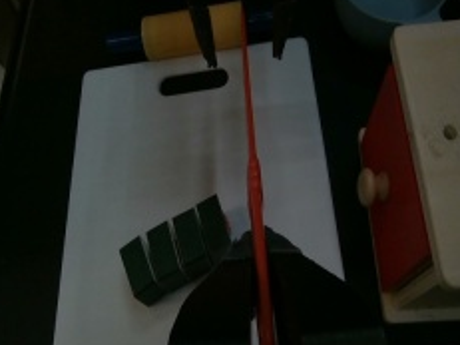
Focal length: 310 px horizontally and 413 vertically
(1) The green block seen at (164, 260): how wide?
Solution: 2.2 cm.
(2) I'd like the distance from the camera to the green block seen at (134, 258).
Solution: 27.0 cm.
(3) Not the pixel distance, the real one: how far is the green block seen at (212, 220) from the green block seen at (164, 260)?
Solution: 4.8 cm.
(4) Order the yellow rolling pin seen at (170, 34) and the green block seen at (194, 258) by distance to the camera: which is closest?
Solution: The green block.
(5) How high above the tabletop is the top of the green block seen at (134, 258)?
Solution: 3.4 cm.
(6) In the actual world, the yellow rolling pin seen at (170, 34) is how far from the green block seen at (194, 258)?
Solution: 20.4 cm.
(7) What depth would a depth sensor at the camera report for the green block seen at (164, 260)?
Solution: 26.7 cm.
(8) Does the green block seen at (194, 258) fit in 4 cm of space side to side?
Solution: Yes.
